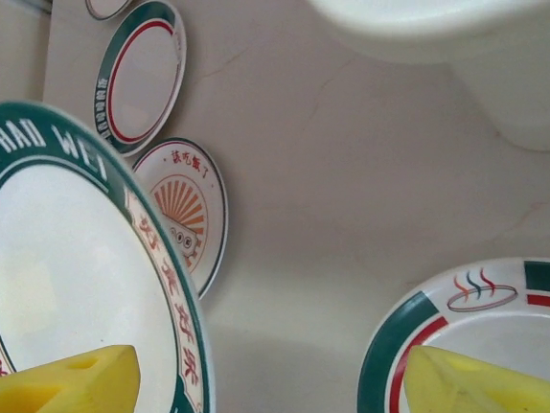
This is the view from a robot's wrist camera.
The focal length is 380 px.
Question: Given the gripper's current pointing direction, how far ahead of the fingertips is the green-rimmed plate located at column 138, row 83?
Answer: About 40.7 cm.

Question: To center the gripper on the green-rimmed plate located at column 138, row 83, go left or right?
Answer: I'd say left.

